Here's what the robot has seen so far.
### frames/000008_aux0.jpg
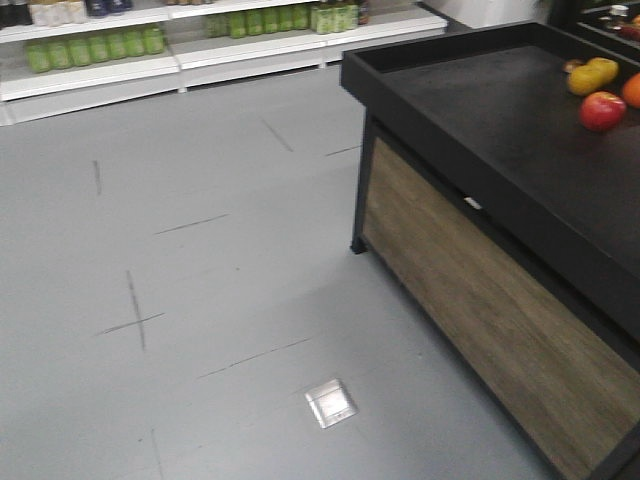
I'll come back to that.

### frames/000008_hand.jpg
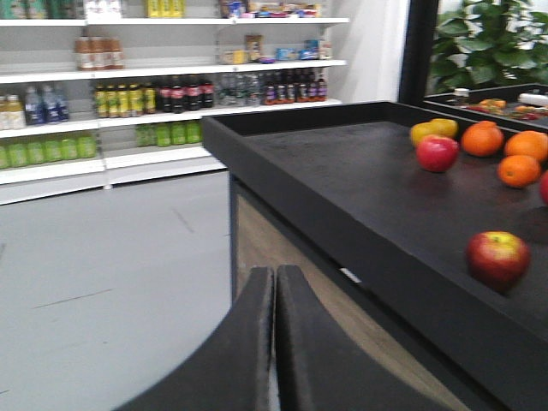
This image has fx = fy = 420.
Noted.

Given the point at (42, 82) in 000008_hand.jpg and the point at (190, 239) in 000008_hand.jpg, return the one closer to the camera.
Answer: the point at (190, 239) in 000008_hand.jpg
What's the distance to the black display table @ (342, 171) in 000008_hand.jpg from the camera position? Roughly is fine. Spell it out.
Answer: ninety-one centimetres
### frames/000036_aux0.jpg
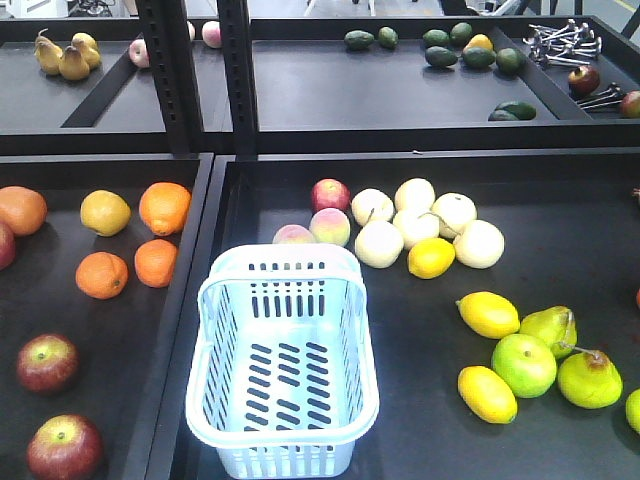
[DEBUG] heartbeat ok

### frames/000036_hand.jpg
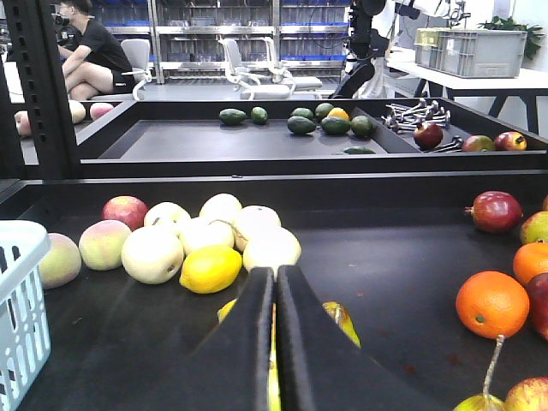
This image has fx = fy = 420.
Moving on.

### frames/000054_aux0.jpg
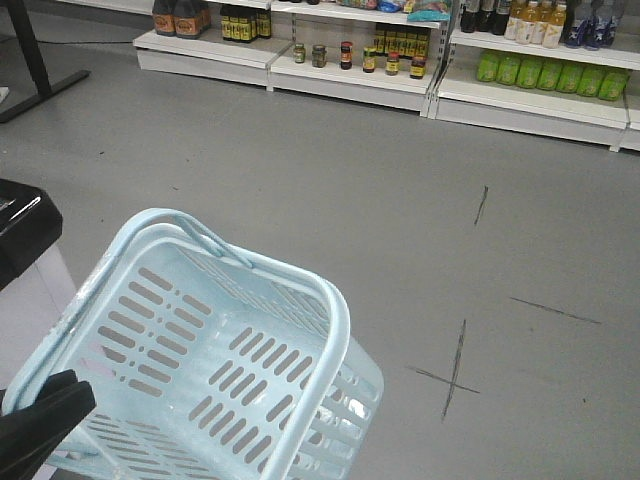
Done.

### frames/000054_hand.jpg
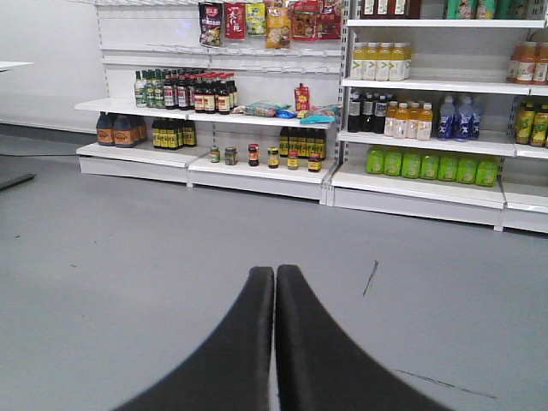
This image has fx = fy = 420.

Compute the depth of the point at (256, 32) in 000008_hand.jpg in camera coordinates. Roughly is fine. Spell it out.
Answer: three hundred twenty-three centimetres
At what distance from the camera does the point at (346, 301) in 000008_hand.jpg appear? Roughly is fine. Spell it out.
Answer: sixty-eight centimetres
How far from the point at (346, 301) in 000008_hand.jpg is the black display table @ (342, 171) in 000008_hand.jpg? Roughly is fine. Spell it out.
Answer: thirty-two centimetres
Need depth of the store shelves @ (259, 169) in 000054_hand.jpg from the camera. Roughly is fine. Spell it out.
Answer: two hundred fifty-nine centimetres
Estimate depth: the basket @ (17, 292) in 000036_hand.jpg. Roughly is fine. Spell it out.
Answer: forty centimetres
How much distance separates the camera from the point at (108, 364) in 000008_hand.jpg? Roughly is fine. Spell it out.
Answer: one hundred thirty-seven centimetres
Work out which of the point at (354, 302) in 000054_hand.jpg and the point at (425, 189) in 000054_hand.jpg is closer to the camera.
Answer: the point at (354, 302) in 000054_hand.jpg
